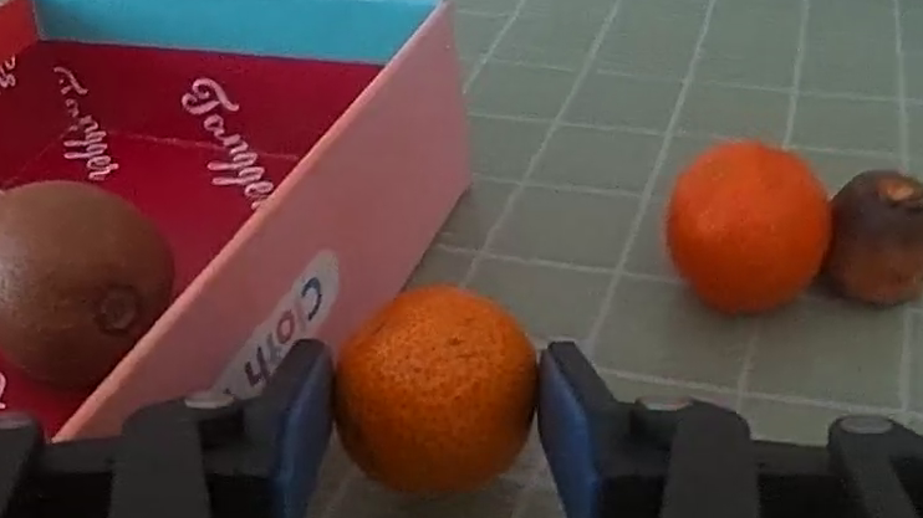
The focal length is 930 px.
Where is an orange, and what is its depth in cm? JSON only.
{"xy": [433, 385], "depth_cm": 12.6}
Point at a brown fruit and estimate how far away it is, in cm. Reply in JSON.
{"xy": [67, 273], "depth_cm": 19.5}
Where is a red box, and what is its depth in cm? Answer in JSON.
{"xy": [254, 122], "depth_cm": 28.8}
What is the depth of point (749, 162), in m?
0.197
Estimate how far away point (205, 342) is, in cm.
15.4
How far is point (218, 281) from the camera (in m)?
0.156
